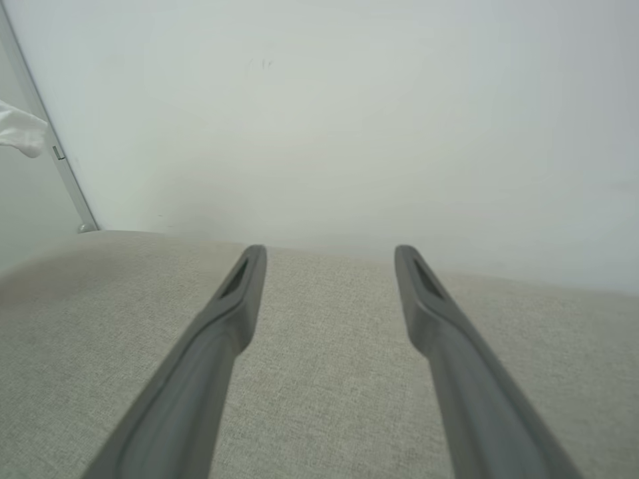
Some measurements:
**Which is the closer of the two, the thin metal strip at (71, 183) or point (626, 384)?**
point (626, 384)

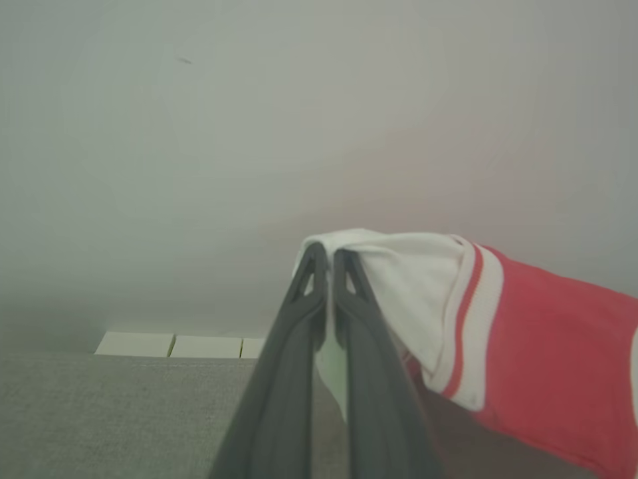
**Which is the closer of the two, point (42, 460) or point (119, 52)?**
point (42, 460)

